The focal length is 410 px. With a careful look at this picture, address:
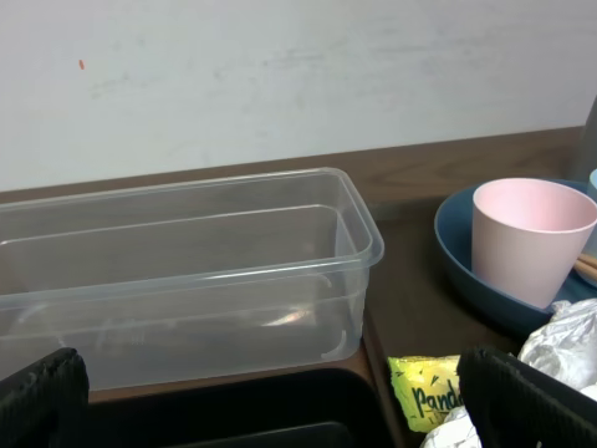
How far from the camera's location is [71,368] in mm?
86

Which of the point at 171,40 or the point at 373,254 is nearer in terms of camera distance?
the point at 373,254

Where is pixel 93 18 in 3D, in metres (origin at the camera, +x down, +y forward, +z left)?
(-0.263, 0.496, 0.262)

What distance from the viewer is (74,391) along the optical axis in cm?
8.7

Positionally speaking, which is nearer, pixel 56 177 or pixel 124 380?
pixel 124 380

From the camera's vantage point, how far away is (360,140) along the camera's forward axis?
2.016 feet

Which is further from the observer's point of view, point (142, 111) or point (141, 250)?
point (142, 111)

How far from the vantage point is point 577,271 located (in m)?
0.32

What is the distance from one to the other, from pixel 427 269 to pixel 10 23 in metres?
0.58

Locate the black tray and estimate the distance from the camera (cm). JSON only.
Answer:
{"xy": [243, 411], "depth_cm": 24.6}

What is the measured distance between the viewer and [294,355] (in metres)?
0.28

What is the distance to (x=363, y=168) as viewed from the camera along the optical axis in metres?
0.57

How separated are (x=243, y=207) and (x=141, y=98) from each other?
0.31 m

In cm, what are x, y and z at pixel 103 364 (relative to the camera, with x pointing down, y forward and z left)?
(9.2, 25.5, 12.8)

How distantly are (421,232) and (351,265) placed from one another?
21.5 cm

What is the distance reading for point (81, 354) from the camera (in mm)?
245

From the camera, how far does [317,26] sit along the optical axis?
1.735 feet

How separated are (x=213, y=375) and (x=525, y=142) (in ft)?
1.83

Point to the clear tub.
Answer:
(143, 286)
